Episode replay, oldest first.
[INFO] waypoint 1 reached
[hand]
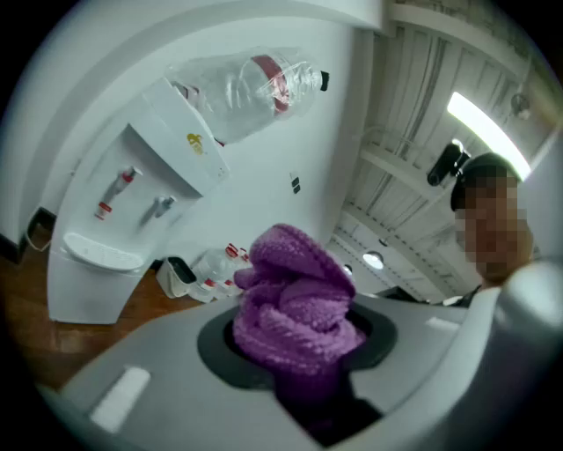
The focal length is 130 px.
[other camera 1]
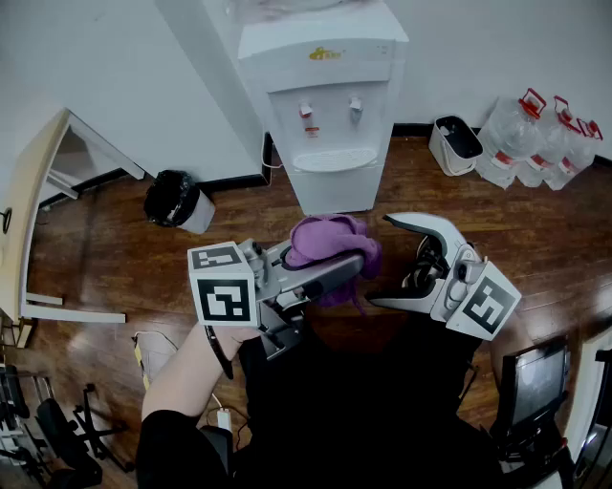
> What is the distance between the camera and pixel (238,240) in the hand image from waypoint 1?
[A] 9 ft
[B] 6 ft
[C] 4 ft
C
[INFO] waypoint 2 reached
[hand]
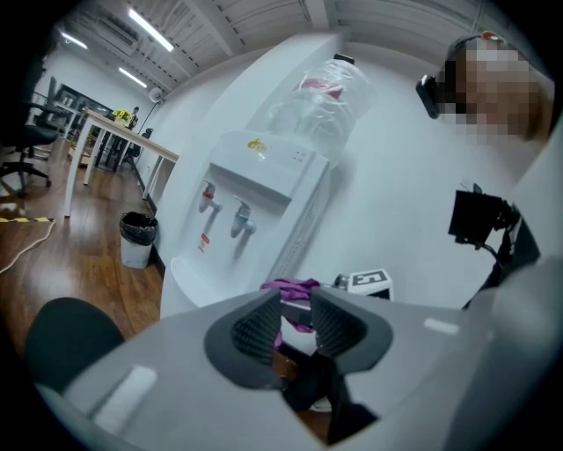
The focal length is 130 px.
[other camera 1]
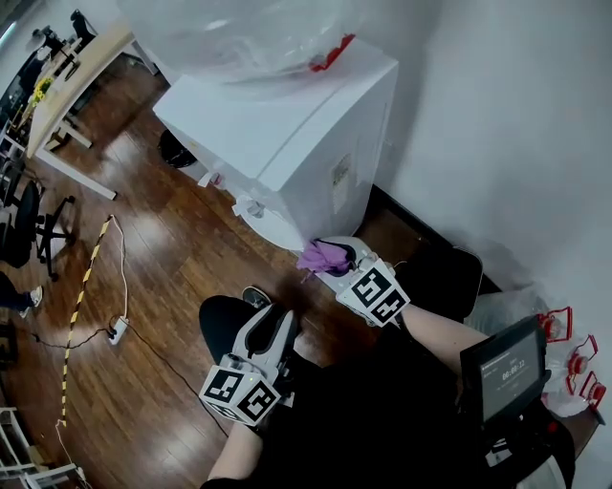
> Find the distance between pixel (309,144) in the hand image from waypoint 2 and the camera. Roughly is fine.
1 ft.
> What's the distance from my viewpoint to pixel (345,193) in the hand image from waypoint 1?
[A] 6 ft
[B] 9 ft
B
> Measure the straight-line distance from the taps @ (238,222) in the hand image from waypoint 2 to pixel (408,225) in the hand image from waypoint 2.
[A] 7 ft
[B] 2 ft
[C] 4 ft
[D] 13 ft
B
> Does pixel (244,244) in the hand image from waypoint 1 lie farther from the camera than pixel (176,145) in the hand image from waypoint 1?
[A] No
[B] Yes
B
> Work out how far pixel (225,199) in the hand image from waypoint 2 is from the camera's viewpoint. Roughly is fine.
1 ft.
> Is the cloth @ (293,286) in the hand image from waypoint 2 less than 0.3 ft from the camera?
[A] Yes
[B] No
B
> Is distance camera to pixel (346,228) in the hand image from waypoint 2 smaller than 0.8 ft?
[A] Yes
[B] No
B
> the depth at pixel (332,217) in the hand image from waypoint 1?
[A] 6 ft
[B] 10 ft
B
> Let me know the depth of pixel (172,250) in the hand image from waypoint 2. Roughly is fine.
1 ft.
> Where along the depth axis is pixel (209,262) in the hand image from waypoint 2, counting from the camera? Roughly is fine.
1 ft.
